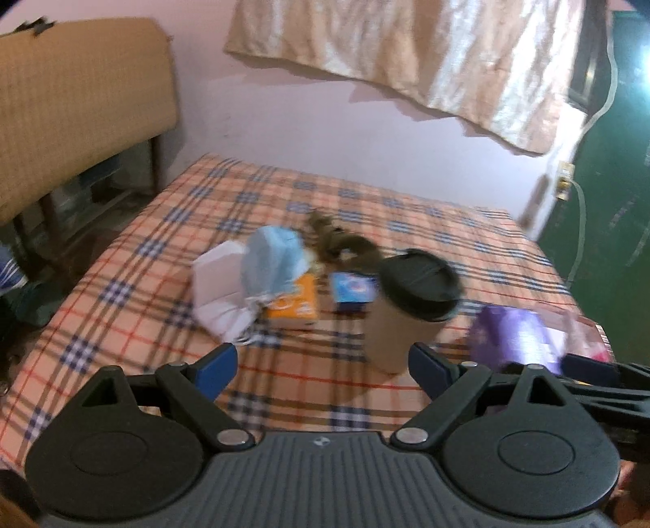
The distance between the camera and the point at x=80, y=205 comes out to 111.2 cm.
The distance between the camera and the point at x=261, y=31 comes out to 73.7 cm.
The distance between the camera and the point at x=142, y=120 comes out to 71.7 cm.
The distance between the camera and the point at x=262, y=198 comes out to 56.1 cm.
